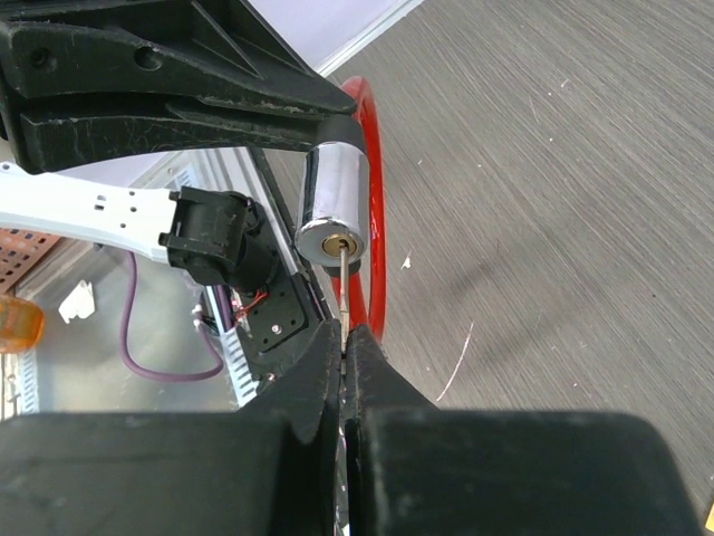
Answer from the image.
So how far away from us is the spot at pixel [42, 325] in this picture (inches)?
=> Approximately 30.1 inches.
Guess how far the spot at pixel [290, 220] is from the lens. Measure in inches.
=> The camera is 23.9 inches from the spot at pixel [290, 220].
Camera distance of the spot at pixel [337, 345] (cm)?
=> The depth is 11.9 centimetres.
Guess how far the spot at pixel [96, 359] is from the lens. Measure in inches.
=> 26.7 inches.
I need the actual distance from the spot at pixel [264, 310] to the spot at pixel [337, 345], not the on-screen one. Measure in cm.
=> I'd say 45.2 centimetres.
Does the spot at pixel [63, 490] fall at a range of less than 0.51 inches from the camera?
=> No.
